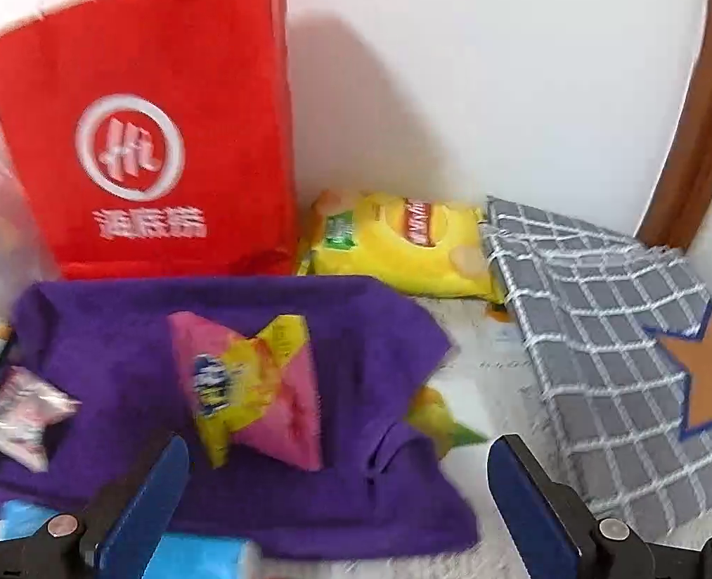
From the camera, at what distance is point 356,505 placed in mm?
241

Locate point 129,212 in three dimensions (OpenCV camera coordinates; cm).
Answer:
(-17.4, -6.2, 29.9)

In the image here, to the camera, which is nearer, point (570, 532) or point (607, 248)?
point (570, 532)

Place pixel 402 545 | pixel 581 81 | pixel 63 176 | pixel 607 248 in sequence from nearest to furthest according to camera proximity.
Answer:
pixel 402 545, pixel 63 176, pixel 581 81, pixel 607 248

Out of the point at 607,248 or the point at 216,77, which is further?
the point at 607,248

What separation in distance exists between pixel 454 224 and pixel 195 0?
0.291 metres

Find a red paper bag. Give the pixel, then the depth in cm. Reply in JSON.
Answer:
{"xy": [147, 125], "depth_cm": 25.1}

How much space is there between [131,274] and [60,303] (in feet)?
0.273

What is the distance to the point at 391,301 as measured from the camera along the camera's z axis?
0.334 meters

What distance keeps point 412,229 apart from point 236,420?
0.231 metres

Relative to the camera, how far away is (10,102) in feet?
0.709

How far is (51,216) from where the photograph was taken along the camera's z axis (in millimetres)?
293

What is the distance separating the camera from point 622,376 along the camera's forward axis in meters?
0.306

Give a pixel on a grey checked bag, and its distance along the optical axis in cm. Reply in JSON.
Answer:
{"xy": [611, 336], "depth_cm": 33.8}

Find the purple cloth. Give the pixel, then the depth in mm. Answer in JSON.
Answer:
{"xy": [105, 329], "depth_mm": 334}

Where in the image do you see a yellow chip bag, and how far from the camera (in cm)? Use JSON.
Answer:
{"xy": [400, 245], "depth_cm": 37.4}

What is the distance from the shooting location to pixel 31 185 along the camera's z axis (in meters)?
0.270

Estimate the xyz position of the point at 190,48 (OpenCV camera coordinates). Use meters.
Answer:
(-0.096, -0.146, 0.217)

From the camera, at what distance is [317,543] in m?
0.201

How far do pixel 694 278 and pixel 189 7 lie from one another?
52.4 centimetres

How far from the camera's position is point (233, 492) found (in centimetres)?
24.5
